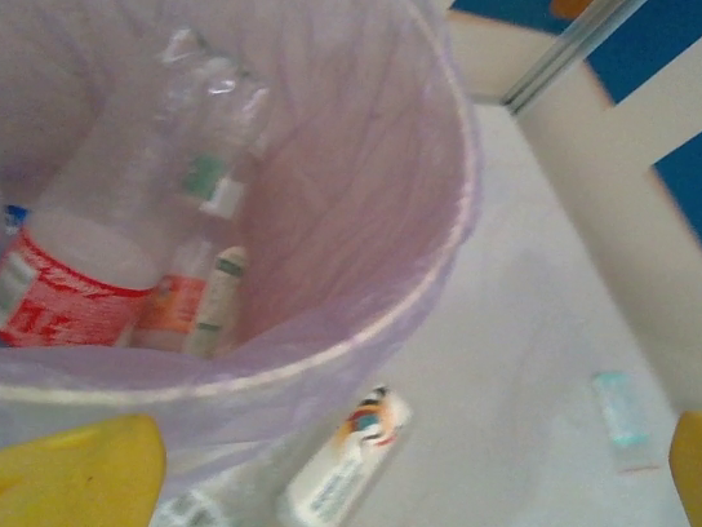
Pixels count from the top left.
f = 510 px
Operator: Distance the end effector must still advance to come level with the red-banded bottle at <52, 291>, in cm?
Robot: 12.6 cm
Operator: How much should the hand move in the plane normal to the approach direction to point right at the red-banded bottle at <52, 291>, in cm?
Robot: Left by 16.3 cm, down by 4.3 cm
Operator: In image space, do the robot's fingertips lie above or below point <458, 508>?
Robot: Above
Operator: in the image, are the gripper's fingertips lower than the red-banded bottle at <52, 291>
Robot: Yes
